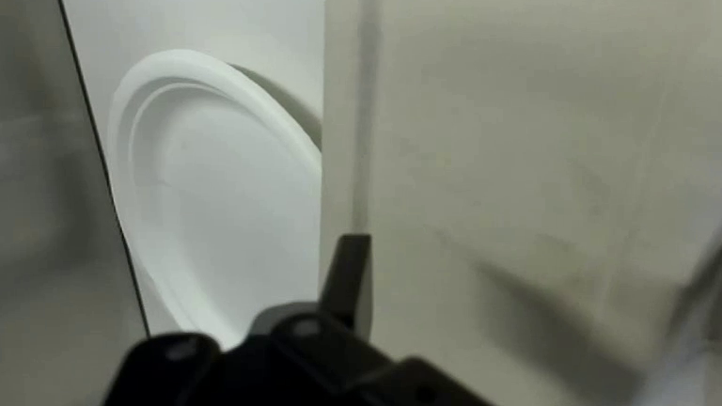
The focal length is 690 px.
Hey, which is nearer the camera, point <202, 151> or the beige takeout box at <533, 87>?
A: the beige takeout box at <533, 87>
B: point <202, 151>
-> A
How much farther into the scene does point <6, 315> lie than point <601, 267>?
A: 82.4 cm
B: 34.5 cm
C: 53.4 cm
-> B
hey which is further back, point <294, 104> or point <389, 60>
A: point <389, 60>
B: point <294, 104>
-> B
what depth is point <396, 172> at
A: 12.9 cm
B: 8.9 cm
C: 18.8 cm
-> C
